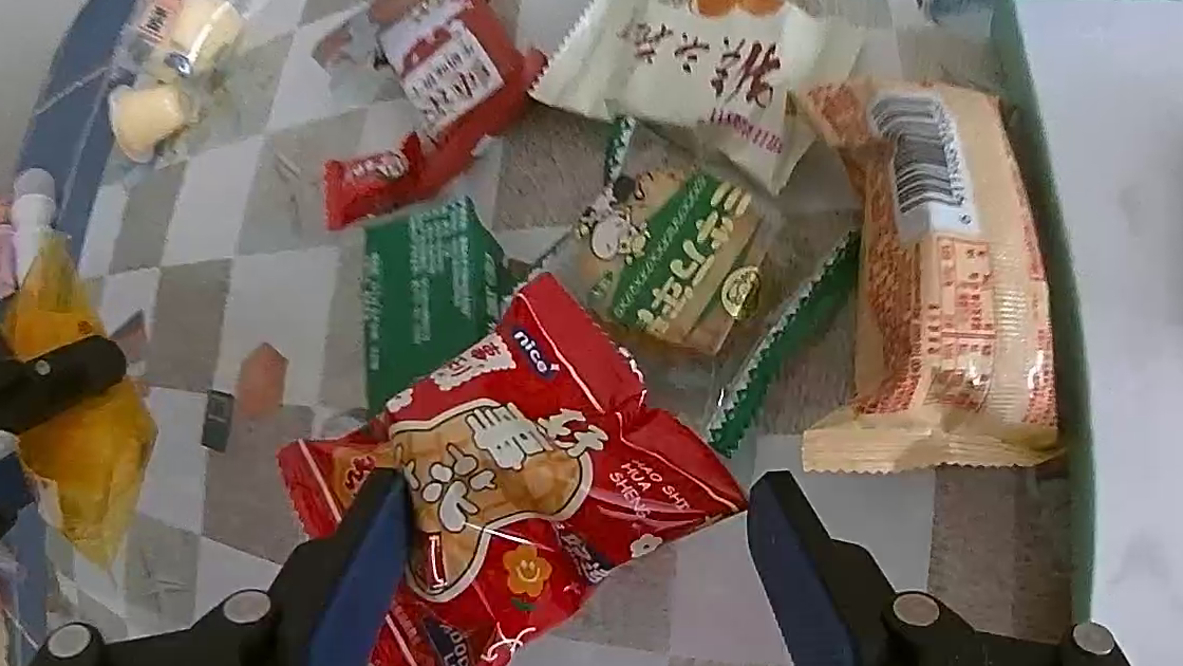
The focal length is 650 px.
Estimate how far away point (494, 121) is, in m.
0.20
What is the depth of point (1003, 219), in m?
0.11
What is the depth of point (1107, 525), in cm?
11.6
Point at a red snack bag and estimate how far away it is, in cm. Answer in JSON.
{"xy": [541, 470], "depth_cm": 11.0}
